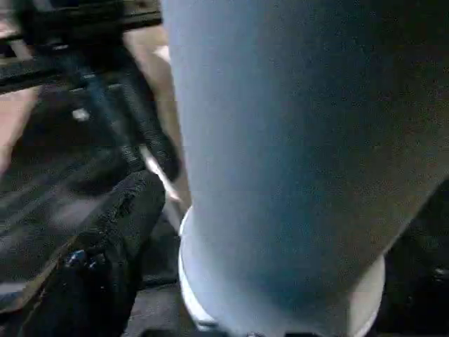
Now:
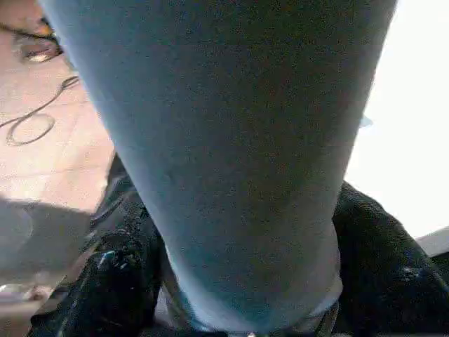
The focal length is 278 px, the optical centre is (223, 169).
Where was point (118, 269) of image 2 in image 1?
on the gripper
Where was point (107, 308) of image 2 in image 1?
on the gripper
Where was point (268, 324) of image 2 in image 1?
out of view
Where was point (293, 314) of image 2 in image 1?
out of view
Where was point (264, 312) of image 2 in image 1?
out of view
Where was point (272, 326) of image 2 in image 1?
out of view
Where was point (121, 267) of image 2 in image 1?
on the gripper
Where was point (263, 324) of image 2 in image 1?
out of view
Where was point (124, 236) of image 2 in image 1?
on the gripper
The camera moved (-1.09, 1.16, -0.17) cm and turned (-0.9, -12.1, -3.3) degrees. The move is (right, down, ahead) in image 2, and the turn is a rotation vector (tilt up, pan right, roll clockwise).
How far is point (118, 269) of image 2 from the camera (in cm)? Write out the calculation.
In image 1: it moves with the camera, so can't triangulate
Depth ≈ 6.5 cm
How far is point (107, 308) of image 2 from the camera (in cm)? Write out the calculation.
In image 1: it moves with the camera, so can't triangulate
Depth ≈ 6.2 cm
